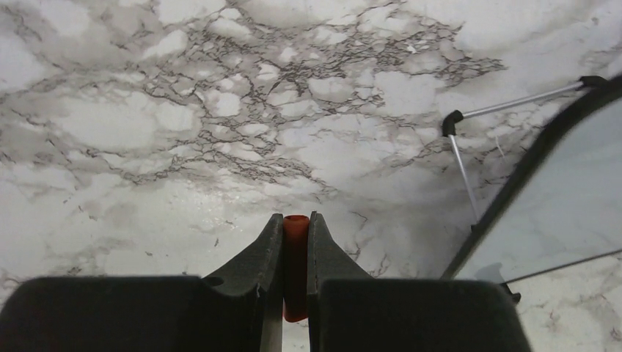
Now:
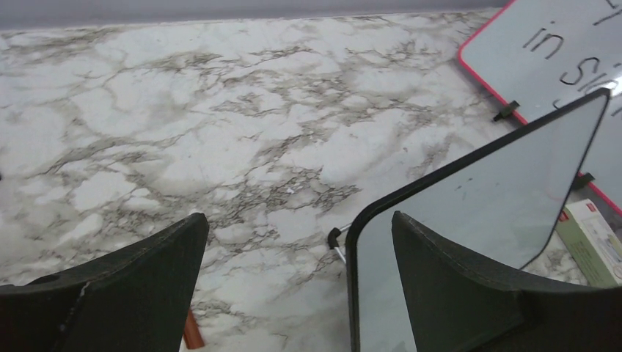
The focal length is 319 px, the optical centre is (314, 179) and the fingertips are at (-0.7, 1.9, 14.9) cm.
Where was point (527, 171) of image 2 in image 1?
out of view
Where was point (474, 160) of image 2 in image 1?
out of view
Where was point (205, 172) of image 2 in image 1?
[308, 2]
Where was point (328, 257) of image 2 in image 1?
[437, 145]
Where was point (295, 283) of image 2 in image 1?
[389, 164]
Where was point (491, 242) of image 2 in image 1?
out of view
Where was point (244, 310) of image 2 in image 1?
[326, 179]
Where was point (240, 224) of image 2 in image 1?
[340, 78]
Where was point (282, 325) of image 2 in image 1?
[364, 206]
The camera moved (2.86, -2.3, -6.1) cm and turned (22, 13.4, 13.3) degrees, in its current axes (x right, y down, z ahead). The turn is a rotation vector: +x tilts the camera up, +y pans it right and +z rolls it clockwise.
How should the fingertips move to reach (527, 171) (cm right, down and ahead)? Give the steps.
In image 1: out of view, so can't triangulate
Depth by eye ~ 25.9 cm
Right of the camera ~ 17.5 cm
Down from the camera ~ -0.6 cm
From the fingertips = (right, down, depth) - fingertips = (17.5, -0.6, 25.9) - (-0.7, 1.9, 14.9) = (18.2, -2.5, 11.0) cm
Would closing now pinch that exact spot? no
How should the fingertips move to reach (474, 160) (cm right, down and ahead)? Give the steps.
In image 1: out of view, so can't triangulate
Depth by eye ~ 20.5 cm
Right of the camera = (x - centre x) * depth / focal length = (474 - 314) * 20.5 / 319 = 10.3 cm
Down from the camera = (y - centre y) * depth / focal length = (160 - 179) * 20.5 / 319 = -1.2 cm
From the fingertips = (right, down, depth) - fingertips = (10.3, -1.2, 20.5) - (-0.7, 1.9, 14.9) = (11.0, -3.1, 5.6) cm
Would closing now pinch that exact spot? no
